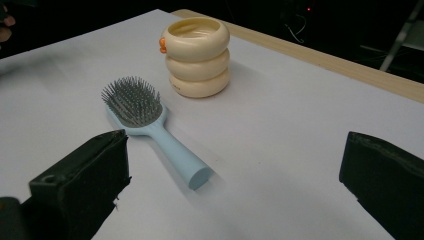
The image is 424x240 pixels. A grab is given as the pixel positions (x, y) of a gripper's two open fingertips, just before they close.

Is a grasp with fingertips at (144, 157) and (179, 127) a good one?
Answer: Yes

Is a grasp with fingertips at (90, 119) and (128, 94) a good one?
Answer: No

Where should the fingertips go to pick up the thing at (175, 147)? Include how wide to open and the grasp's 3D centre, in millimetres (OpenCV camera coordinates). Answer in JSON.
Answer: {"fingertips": [[142, 159], [180, 121]], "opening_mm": 76, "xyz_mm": [-65, 26, 290]}

